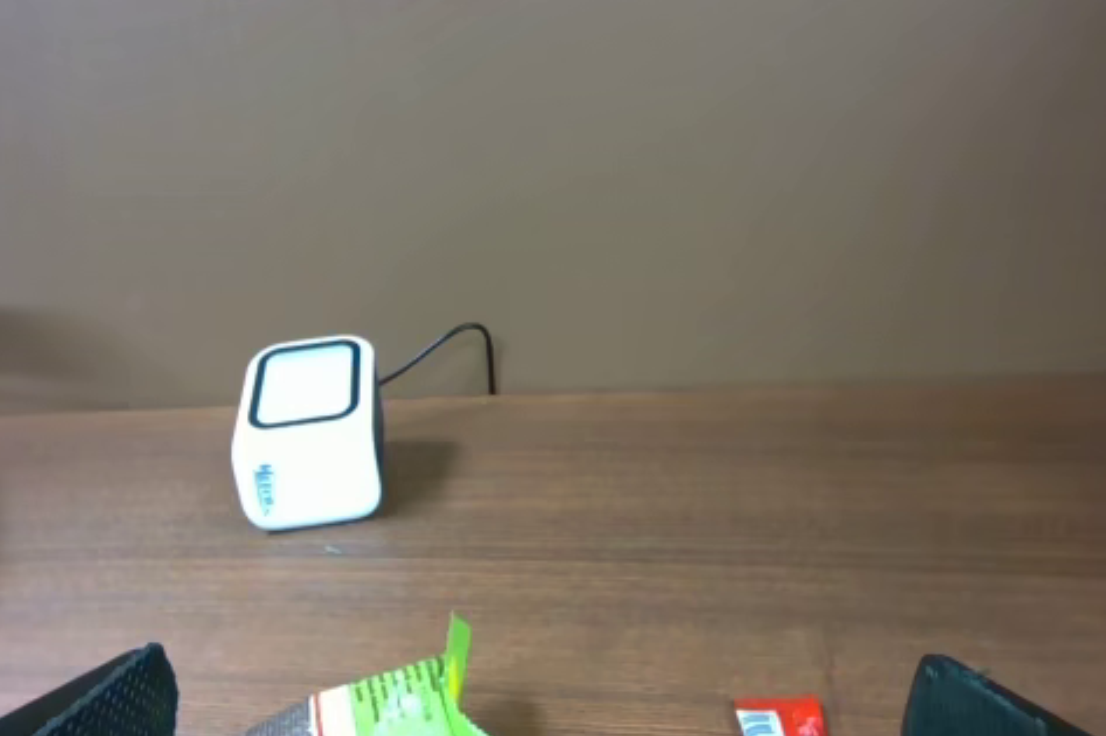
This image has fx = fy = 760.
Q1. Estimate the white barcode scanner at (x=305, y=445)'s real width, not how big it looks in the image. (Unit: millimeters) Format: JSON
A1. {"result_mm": 93}

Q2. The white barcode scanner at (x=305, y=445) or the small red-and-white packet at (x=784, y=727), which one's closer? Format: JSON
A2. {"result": "small red-and-white packet"}

